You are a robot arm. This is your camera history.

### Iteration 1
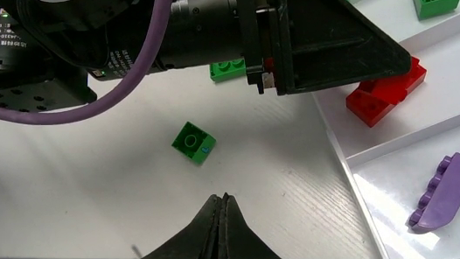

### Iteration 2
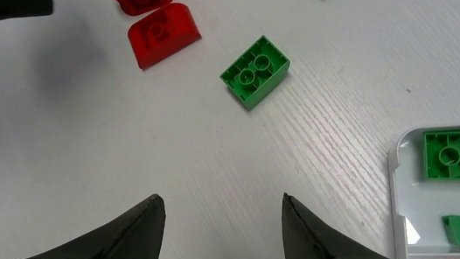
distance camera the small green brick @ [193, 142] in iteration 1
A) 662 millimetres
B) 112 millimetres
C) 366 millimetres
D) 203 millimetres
C) 366 millimetres
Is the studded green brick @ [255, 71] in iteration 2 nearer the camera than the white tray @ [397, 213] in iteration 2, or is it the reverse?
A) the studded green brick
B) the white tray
B) the white tray
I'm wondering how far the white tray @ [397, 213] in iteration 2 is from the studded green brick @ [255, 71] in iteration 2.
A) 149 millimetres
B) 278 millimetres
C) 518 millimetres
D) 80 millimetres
A) 149 millimetres
